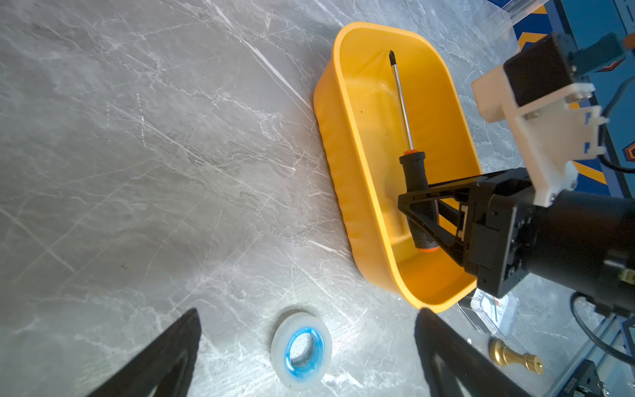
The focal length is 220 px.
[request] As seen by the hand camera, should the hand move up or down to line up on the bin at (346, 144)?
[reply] Up.
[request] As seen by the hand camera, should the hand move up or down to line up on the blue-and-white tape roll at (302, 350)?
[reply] Down.
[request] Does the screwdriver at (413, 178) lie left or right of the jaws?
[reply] Right.
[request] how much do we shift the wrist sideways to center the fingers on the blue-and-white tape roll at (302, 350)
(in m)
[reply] Left: 0.007 m.
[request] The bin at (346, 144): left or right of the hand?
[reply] Right.
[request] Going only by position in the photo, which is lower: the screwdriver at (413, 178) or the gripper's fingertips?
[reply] The gripper's fingertips.
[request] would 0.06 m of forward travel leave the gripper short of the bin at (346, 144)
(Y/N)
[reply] Y.
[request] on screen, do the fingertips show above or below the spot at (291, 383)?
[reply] Above.
